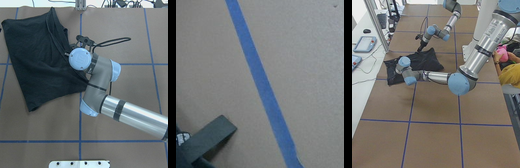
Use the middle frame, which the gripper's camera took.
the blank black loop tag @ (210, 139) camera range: 8.1 inches.
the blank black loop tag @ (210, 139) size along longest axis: 1.5 inches.
